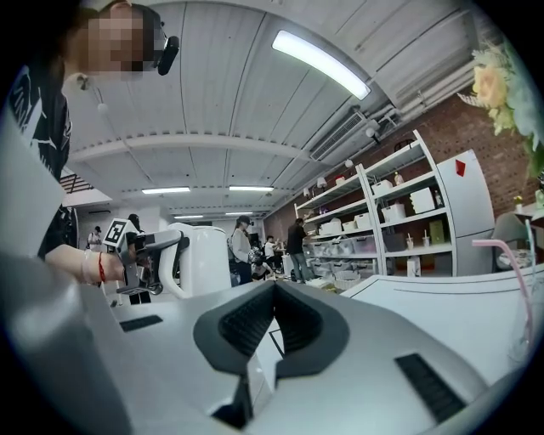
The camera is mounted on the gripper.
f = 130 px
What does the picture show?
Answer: It shows a fisheye view from a gripper in a large indoor workspace with people, white shelves and a brick wall.
What's the distance from my viewpoint to the spot at (164, 167) in metres? Return JSON.
Answer: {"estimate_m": 2.2}
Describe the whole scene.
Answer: Dark gripper jaws are in the foreground, with a person at the left whose hand is near a device bearing a black-and-white marker. Behind them, several people stand in a room with a white ceiling and bright strip lights. White shelves holding containers and bottles line a brick wall on the right, and some flowers hang at the upper right.
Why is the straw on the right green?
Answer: The straw on the right is actually pink, not green.
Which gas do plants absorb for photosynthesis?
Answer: Plants absorb carbon dioxide for photosynthesis.
What depth does the camera see the spot at (198, 240) at in metres? Return JSON.
Answer: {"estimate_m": 0.3}
